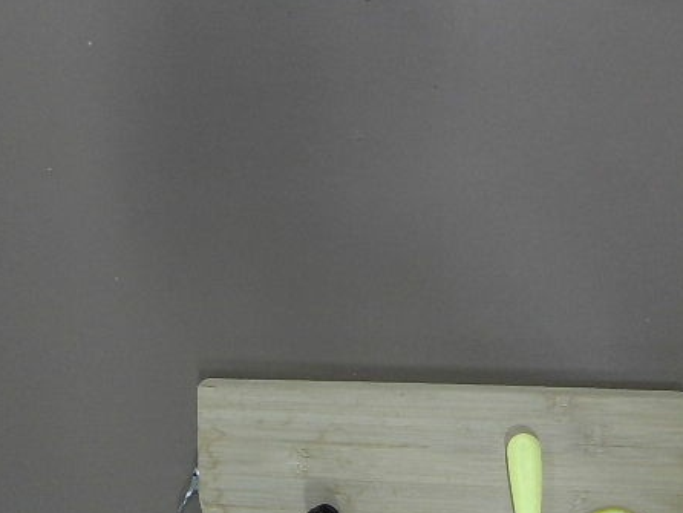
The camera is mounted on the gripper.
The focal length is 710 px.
- how far away is the spot at pixel [45, 65] from the spot at pixel [565, 428]
Report lengths in cm. Roughly is fine.
- 44 centimetres
- how far away is the spot at pixel [285, 308] from the spot at pixel [397, 432]
Report lengths in cm. Roughly is fine.
- 11 centimetres
- how far away is the spot at pixel [461, 207] from the spot at pixel [512, 348]
Report lengths in cm. Roughly is fine.
- 10 centimetres
- What depth would a depth sensor at the camera report for the spot at pixel [285, 308]? Report lengths in cm. Roughly is fine.
- 50 centimetres
